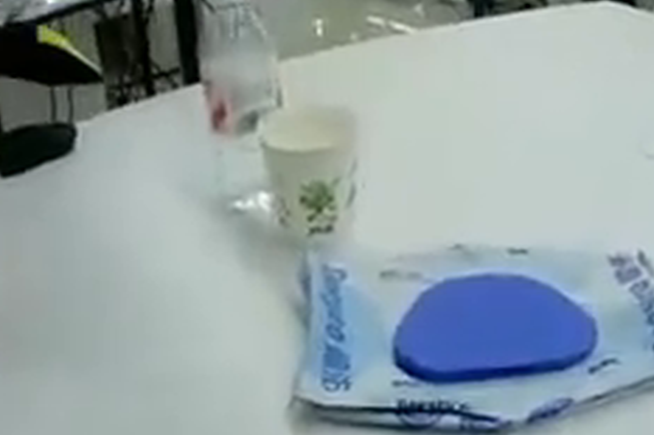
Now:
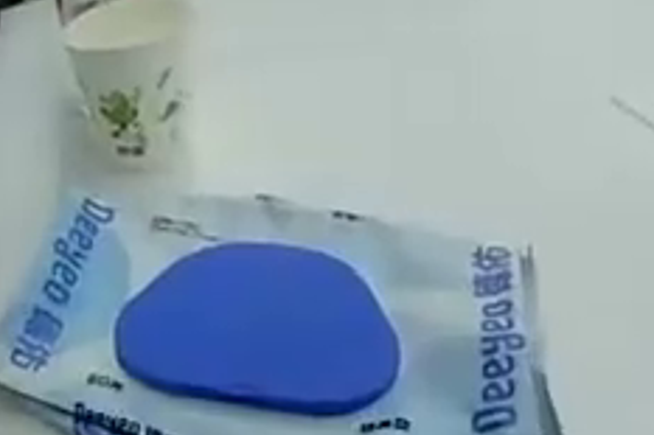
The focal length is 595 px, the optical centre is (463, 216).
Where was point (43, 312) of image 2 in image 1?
[333, 349]
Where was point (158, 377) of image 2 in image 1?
[441, 371]
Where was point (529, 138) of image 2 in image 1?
[593, 186]
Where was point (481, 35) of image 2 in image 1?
[519, 113]
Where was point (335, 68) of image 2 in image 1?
[428, 153]
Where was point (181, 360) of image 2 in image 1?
[453, 357]
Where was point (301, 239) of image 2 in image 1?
[496, 269]
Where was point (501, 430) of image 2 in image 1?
out of view
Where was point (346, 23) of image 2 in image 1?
[412, 116]
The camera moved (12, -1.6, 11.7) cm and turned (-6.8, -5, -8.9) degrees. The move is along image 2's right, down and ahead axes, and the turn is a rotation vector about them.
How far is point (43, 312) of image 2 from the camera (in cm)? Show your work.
Match in image 1: (333, 349)
Lens distortion: too large to triangulate
Depth ≈ 19.4 cm
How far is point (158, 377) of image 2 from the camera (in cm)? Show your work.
Match in image 1: (441, 371)
Lens distortion: too large to triangulate
Depth ≈ 18.9 cm
